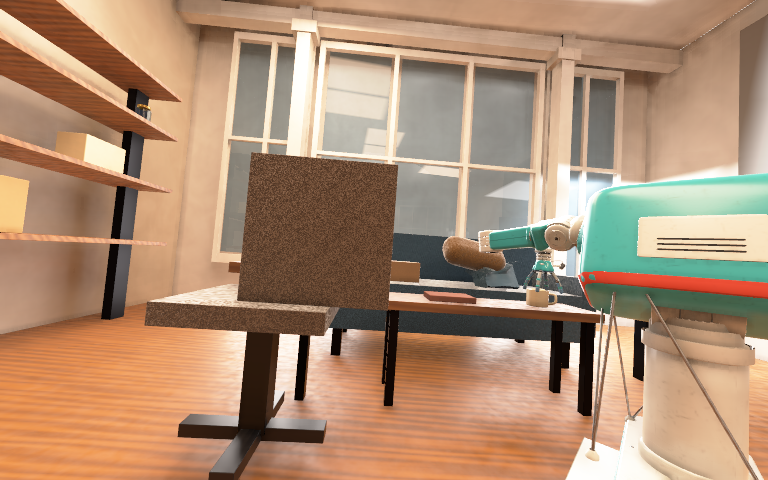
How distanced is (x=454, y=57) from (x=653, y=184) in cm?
335.6

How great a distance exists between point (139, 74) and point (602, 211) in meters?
2.99

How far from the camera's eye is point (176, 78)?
3.21 metres

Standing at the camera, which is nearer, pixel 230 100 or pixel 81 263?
pixel 81 263

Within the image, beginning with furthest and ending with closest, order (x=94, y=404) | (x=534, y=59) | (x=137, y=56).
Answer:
(x=534, y=59)
(x=137, y=56)
(x=94, y=404)

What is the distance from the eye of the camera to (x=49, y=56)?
197.9 cm

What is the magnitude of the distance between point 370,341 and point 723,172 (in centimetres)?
375.8

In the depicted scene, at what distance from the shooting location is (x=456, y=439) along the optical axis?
1093mm

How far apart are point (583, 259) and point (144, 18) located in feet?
12.94

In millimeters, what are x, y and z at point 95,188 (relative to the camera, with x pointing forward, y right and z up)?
(2375, -2304, 411)

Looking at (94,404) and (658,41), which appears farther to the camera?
(658,41)

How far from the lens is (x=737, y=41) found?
2.87 meters

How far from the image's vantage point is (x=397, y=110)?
362.9 cm

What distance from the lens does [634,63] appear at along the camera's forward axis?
3.41 metres

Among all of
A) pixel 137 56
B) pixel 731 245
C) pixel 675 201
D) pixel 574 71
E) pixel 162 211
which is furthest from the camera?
pixel 574 71

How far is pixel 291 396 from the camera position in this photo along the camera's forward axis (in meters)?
1.32

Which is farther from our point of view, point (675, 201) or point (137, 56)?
point (137, 56)

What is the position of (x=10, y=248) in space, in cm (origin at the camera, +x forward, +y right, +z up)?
(184.3, -231.4, -5.3)

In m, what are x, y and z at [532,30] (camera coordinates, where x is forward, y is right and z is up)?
(3.290, 1.643, 2.317)

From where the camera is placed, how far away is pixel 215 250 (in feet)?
10.50

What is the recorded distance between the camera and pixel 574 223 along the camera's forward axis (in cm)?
88.1

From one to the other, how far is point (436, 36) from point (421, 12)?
0.28 m

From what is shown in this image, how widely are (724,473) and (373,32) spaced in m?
3.86
